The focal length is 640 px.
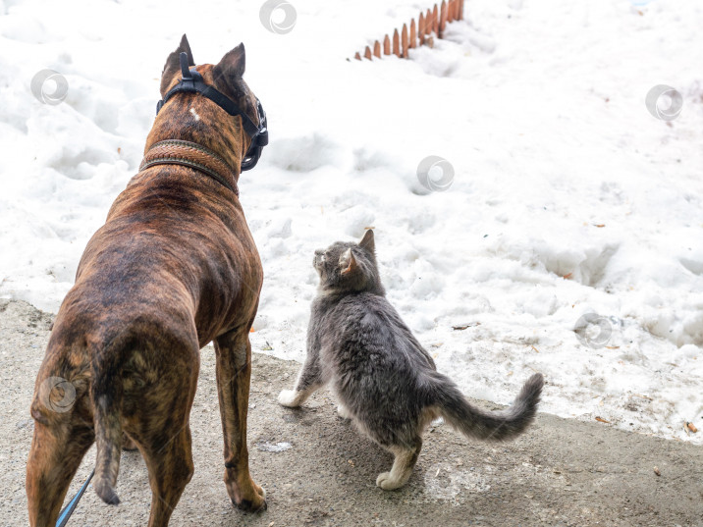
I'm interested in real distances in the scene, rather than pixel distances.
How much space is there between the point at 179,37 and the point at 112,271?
688 centimetres

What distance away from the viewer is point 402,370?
11.1 ft

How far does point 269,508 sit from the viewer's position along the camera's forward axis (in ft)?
10.7

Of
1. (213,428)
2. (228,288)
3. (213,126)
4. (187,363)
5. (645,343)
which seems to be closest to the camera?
(187,363)

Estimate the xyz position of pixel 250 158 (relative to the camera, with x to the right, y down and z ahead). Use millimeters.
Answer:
(-574, -599, 3654)

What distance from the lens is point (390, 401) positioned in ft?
11.0

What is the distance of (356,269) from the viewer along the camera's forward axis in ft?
12.6

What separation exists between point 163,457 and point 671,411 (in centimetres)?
343

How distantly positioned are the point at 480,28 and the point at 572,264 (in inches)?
215

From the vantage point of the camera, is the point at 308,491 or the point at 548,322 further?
the point at 548,322

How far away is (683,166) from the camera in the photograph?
7.44m

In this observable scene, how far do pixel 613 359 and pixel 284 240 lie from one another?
9.31 ft

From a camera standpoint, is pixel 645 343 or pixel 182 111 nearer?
pixel 182 111

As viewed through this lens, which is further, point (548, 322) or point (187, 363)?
point (548, 322)

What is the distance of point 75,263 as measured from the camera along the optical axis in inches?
207

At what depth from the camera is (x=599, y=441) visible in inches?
154

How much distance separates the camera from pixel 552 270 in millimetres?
5735

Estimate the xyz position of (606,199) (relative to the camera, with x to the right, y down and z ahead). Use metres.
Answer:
(2.60, -0.65, 6.60)

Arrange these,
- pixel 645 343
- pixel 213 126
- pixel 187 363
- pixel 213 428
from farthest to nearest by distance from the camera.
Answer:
pixel 645 343 > pixel 213 428 > pixel 213 126 > pixel 187 363

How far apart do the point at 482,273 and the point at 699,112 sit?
4.91 m

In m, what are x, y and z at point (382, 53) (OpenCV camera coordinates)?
(0.42, -2.88, 8.82)

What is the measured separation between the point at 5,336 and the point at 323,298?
235cm

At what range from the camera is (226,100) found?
3283 mm
